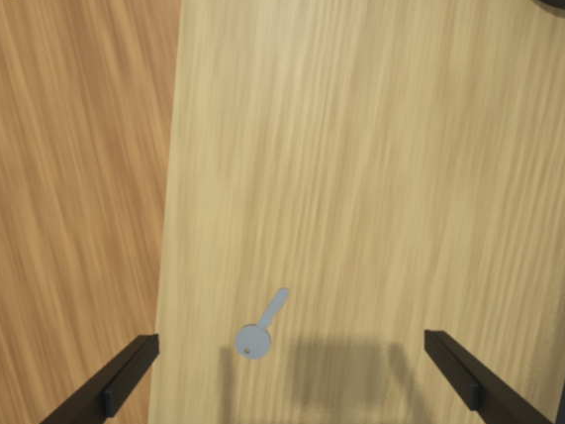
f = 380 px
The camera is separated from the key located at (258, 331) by 26.4 cm.
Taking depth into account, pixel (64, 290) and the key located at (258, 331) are 14.0 cm apart.
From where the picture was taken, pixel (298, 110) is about 24.5 cm away.
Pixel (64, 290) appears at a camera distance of 27.5 cm.
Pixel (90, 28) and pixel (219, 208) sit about 14.2 cm from each other.
